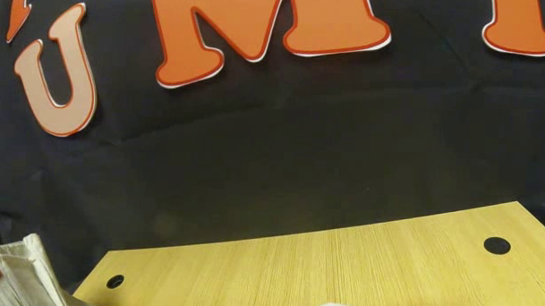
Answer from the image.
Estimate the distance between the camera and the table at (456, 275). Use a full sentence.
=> In this image, the depth of the table at (456, 275) is roughly 363 millimetres.
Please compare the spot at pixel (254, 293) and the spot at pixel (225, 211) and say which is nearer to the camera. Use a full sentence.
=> Looking at the spot at pixel (254, 293) and the spot at pixel (225, 211), what sits nearer the lens is the spot at pixel (254, 293).
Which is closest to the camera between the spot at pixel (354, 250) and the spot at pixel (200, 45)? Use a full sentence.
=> The nearer to the camera, of the spot at pixel (354, 250) and the spot at pixel (200, 45), is the spot at pixel (200, 45).
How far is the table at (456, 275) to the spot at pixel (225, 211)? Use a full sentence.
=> distance from the table at (456, 275) to the spot at pixel (225, 211) is roughly 488 millimetres
